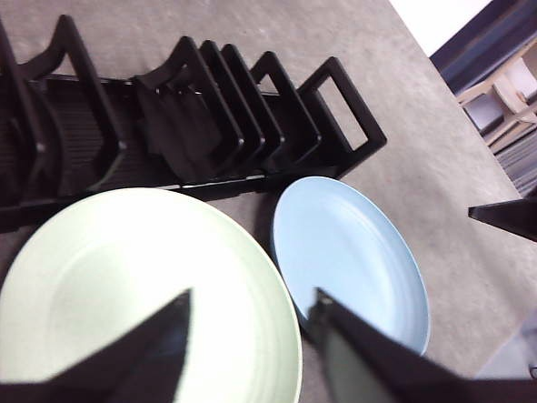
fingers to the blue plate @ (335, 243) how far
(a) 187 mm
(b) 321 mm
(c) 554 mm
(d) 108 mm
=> b
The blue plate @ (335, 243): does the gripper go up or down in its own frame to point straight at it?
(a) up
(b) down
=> b
